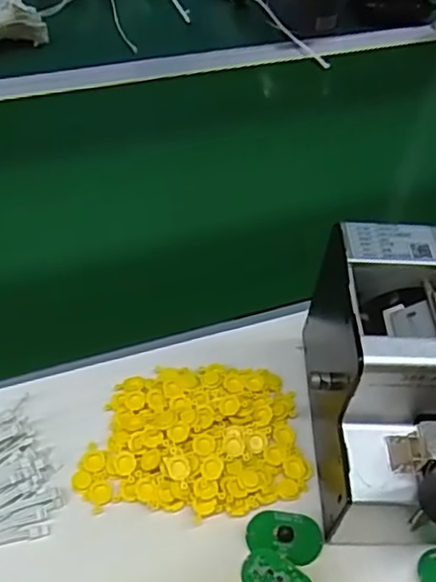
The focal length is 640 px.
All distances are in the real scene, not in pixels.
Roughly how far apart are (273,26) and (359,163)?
0.969ft

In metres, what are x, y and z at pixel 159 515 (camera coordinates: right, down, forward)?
(-0.041, 0.158, 0.452)

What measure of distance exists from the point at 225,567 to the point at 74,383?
18.6cm

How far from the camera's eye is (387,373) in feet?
1.261

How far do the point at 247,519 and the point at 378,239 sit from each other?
0.216 metres

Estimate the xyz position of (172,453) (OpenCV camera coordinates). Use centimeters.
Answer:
(-3.3, 11.8, 46.6)

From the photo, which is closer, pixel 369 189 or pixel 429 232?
pixel 429 232

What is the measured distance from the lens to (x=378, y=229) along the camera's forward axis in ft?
1.481

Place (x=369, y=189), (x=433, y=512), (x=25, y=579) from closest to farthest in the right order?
(x=433, y=512), (x=25, y=579), (x=369, y=189)

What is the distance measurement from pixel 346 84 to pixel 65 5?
0.448 meters

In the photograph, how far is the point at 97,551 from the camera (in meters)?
0.437

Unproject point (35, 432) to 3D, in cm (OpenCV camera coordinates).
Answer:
(-13.8, 10.7, 48.3)

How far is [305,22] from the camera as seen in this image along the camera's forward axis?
912 mm

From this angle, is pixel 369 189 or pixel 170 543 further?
pixel 369 189

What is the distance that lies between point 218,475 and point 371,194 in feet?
2.640

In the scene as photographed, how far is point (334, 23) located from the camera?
0.914m

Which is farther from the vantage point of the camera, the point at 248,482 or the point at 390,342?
the point at 248,482

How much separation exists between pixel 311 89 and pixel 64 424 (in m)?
0.738

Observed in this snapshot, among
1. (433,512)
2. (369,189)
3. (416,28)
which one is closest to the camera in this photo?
(433,512)

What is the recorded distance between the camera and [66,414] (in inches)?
19.65

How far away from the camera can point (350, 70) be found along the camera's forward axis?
1020 millimetres

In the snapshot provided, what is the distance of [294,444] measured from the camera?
493mm

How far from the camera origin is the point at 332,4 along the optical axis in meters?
0.903
